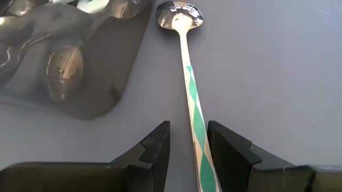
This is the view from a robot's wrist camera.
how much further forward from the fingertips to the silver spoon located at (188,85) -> Approximately 0.3 in.
